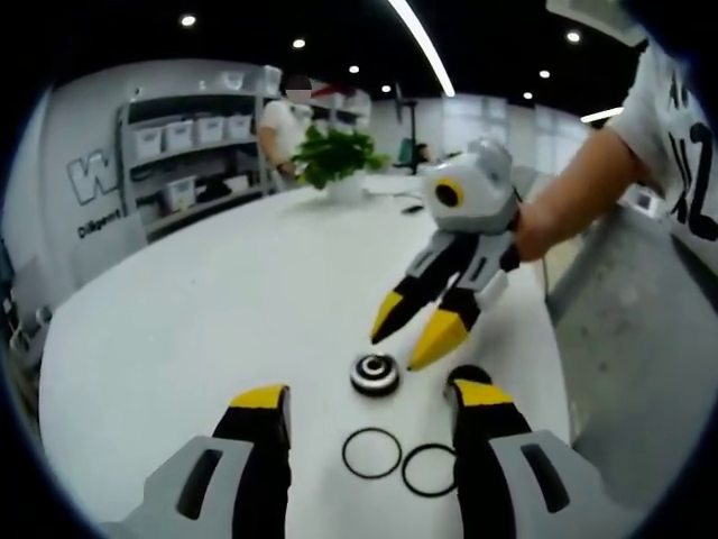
lens-to-point x=555, y=350 distance: 0.2 metres
more remote of point x=276, y=396 and point x=536, y=157: point x=536, y=157
range point x=219, y=212 to point x=535, y=129: 6.0 metres
closer to camera (point x=535, y=129 vs point x=219, y=212): point x=219, y=212
point x=261, y=378 z distance from camera: 0.2 metres
point x=251, y=190 distance to camera: 2.2 metres
Euclidean point x=251, y=190–point x=261, y=378: 2.5 metres
estimated 3D distance, point x=536, y=157 to point x=555, y=350: 5.6 metres
